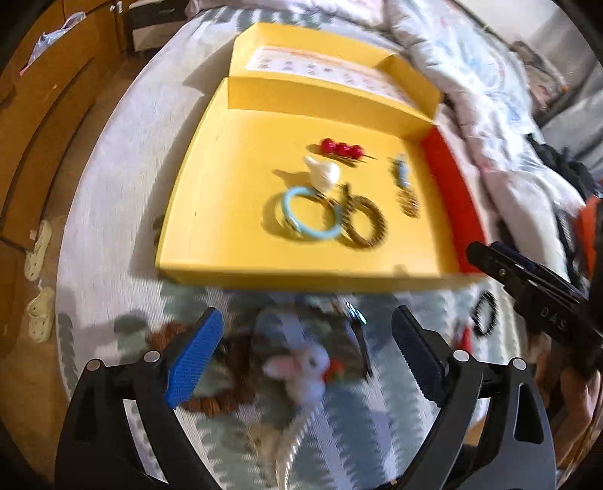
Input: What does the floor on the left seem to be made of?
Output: It looks like wood, or a wood-look covering.
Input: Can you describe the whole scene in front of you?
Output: An open yellow box with a few hair accessories in it rests on a patterned bed cover, with more small items, including a little plush toy, lying in front of it. Black gripper jaws reach in from the bottom, and a hand holds a black device at the right. Rumpled bedding is behind the box, and a pair of light slippers is on the wooden floor to the left.
Input: closer one? the spot at pixel (x=190, y=62) / the spot at pixel (x=332, y=198)
Output: The spot at pixel (x=332, y=198) is closer to the camera.
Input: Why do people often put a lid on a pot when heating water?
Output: The lid keeps heat and steam in, so the water boils sooner.
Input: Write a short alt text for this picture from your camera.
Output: An open box holding hair ties and small accessories sits on a bed, with black gripper jaws in the foreground.
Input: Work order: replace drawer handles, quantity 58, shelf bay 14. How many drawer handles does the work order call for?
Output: 58 handles
